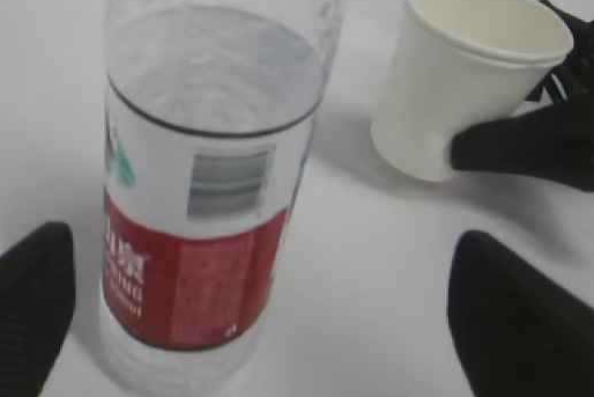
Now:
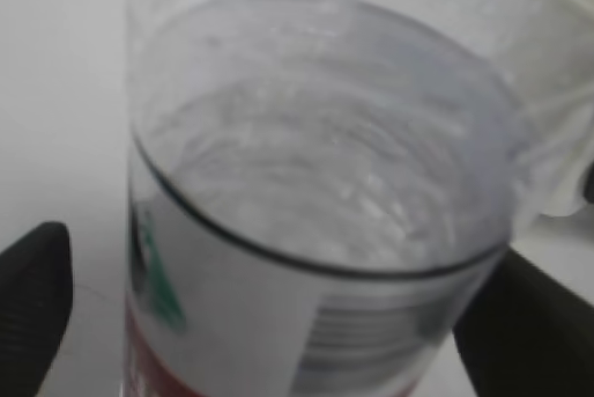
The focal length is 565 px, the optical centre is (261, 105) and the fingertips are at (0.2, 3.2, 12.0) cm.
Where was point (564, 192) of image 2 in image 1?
[434, 160]
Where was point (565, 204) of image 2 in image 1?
[437, 171]
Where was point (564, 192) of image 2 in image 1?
[434, 160]
